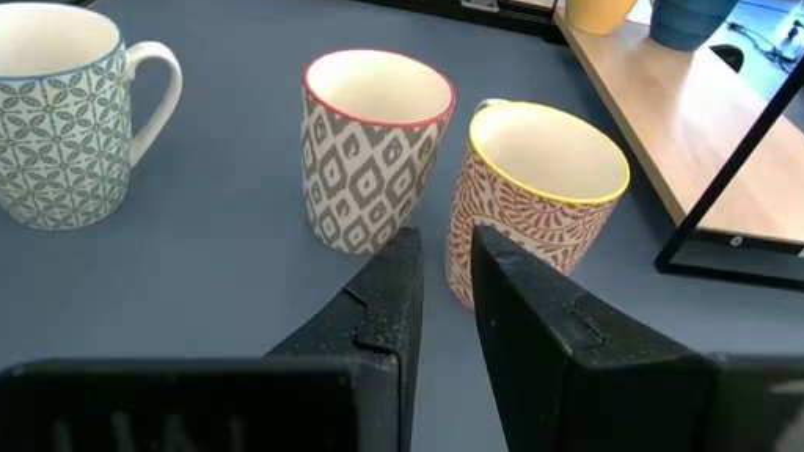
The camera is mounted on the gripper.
Q1. Which of the handle at (x=148, y=51) and the yellow-rimmed patterned mug at (x=545, y=171) is closer to the fingertips of the robot arm?
A1. The yellow-rimmed patterned mug

Q2. Determine how far the end effector tips are from the teal mug at (x=22, y=98). Report lengths in cm.
A2. 22.0 centimeters

Q3. Lateral shift needed to align the end effector with the red-rimmed patterned mug at (x=377, y=98) in cm?
A3. Left: 3.0 centimeters

Q4. Given the gripper's current pointing direction, how far ahead of the fingertips is the red-rimmed patterned mug at (x=377, y=98) in cm?
A4. 20.1 centimeters

